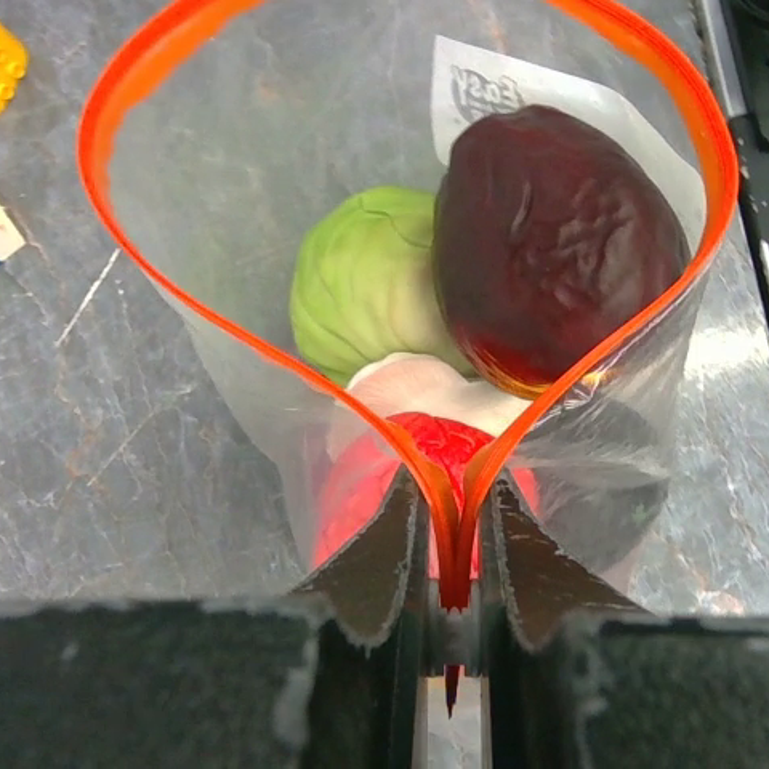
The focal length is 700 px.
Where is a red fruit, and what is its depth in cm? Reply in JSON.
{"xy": [563, 252], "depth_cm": 18.2}
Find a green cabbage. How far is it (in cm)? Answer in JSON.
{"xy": [364, 297], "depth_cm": 23.0}
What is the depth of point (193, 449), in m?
0.396
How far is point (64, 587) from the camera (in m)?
0.390
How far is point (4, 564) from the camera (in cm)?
39.6
